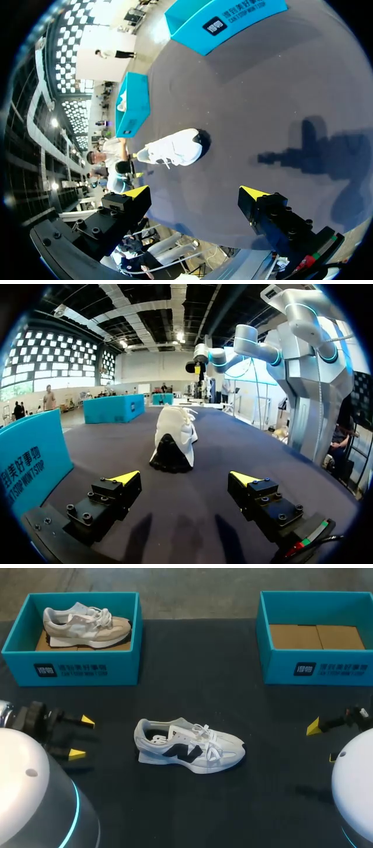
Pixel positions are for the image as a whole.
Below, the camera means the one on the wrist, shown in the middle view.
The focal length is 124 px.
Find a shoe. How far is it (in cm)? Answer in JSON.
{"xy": [173, 437], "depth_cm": 21.5}
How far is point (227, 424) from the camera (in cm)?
57.9
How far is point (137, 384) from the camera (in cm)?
633.2
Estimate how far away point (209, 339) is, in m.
4.85
